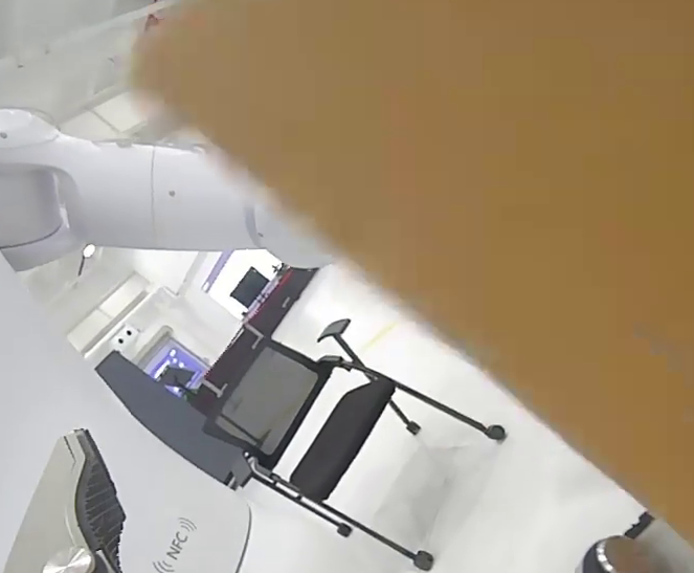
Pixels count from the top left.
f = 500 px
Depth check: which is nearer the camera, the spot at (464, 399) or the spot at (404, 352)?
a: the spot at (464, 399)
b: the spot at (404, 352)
a

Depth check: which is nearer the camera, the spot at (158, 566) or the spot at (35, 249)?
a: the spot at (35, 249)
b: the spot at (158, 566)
b

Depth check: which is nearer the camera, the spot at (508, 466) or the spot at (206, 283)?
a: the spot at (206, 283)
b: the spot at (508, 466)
b

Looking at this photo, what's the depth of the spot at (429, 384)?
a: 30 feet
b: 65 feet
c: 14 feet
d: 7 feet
d

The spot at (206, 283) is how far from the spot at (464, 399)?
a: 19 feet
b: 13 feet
b

